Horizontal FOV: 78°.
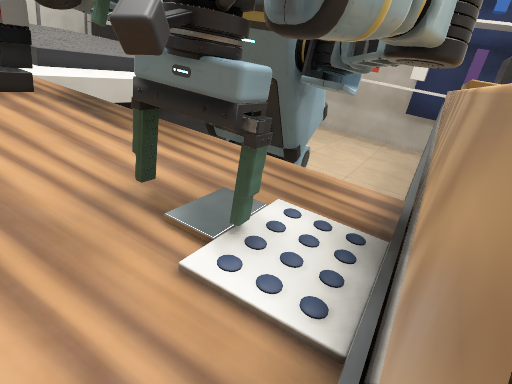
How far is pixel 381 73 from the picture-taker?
5.138 m

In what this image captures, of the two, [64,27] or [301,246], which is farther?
[64,27]

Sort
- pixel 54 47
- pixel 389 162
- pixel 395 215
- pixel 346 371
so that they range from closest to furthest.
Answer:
pixel 346 371
pixel 395 215
pixel 54 47
pixel 389 162

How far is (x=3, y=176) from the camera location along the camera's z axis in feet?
1.063

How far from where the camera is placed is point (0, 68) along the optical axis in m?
0.653

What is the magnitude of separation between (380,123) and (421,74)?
3.670 ft

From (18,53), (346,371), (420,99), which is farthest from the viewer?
(420,99)

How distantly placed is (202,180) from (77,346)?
0.844 ft

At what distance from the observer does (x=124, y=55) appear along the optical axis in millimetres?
1440

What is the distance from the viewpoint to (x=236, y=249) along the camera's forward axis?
26.4 centimetres

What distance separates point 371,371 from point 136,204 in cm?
25.1

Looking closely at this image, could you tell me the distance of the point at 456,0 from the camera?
350 millimetres

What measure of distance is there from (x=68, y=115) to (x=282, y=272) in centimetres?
52.1

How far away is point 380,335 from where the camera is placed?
193mm

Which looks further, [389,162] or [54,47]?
[389,162]

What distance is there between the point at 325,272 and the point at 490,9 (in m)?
5.528

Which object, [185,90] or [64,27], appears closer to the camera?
[185,90]

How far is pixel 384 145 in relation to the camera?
5.213 m

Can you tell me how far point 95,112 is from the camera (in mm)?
623

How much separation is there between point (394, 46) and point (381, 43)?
0.080 metres

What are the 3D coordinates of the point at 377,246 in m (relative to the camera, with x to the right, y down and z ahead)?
(0.119, 0.053, 0.312)

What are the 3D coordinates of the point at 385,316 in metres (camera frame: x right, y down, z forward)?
(0.086, 0.082, 0.211)

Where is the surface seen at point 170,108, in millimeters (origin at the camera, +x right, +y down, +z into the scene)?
(-71, -69, 265)
